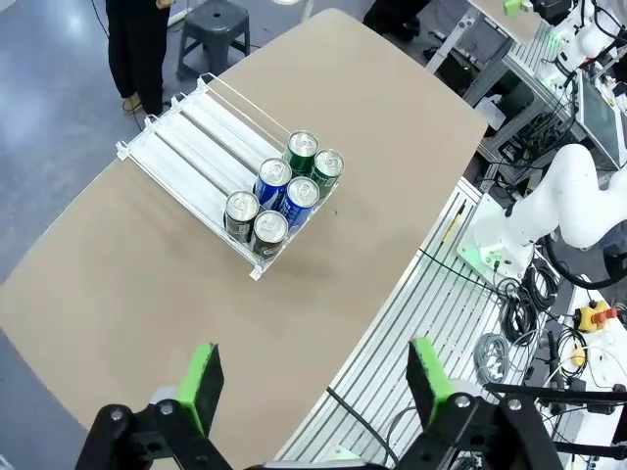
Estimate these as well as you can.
Is the spot at 48,372 farther from the camera than the spot at 339,119, or is it the other way around? Reply in plain English.
My answer is the spot at 339,119.
How far is the spot at 400,349 from the spot at 339,119? Reply in plain English.
The distance is about 55 cm.
Tell me if the spot at 502,78 is nearer to the camera than 100 cm.
Nope
